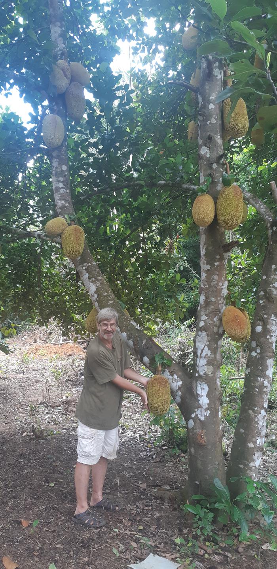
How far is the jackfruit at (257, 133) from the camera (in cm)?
223.0
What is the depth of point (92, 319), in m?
2.619
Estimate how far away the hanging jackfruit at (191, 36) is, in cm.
243.6
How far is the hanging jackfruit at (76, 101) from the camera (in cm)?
275.8
